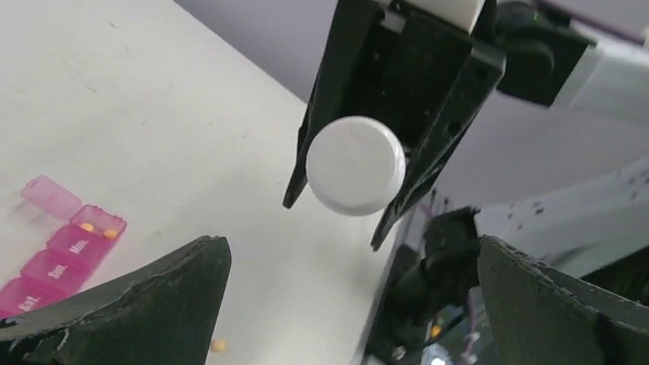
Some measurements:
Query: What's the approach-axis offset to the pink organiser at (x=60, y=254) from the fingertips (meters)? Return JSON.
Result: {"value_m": 0.090}
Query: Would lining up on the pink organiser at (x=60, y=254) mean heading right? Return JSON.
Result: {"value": false}
